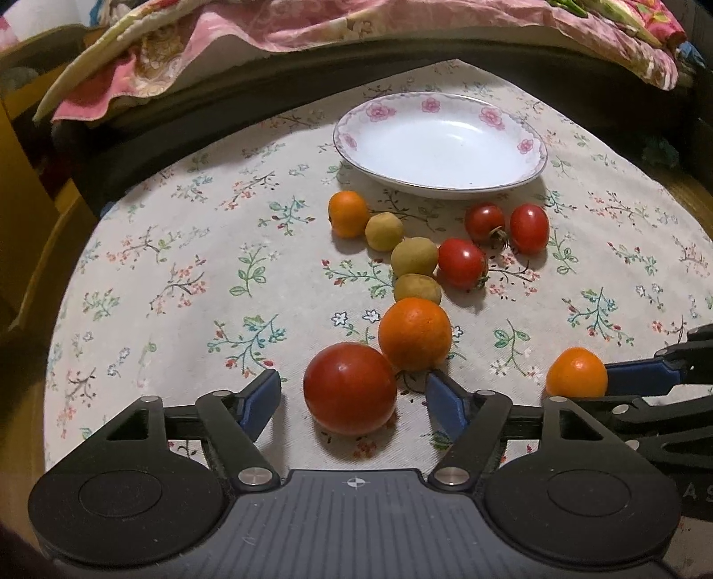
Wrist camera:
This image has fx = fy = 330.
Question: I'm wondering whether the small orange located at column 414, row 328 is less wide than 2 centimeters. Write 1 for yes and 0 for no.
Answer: 0

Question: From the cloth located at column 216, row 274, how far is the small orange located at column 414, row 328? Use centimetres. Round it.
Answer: Approx. 14 centimeters.

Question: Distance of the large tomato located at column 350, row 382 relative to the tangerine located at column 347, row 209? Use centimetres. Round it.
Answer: Approx. 12 centimeters.

